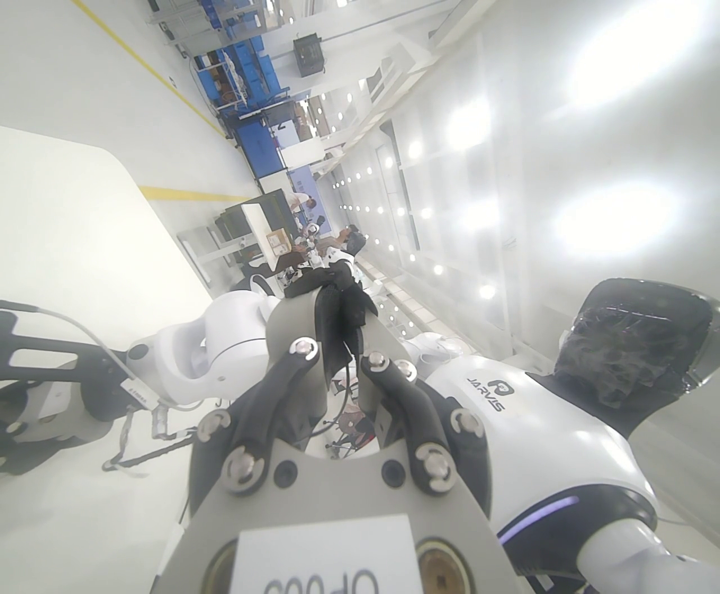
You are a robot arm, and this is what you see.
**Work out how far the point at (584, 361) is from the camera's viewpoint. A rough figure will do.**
~0.43 meters

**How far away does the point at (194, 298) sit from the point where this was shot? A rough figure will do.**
~0.70 meters

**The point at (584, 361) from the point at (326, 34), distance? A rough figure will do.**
~5.97 meters

